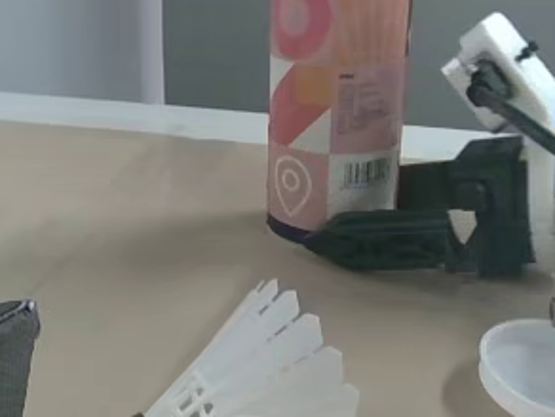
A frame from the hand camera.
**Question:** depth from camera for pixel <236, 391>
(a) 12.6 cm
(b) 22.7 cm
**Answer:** (b)

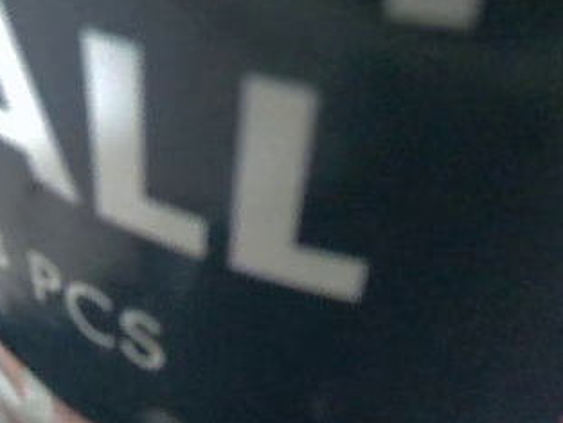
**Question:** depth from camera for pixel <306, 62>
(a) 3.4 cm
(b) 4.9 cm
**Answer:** (b)

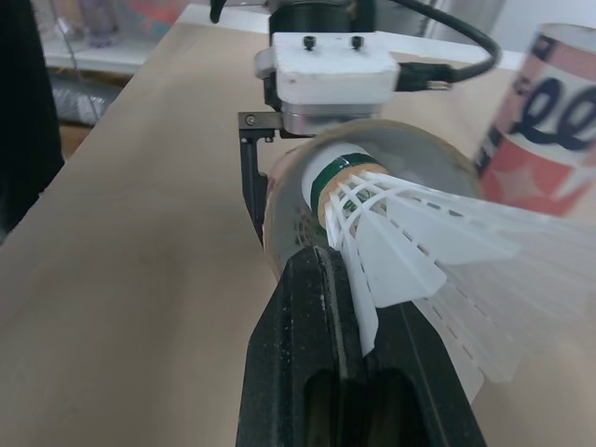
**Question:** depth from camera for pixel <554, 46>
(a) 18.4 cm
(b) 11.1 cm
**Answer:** (a)

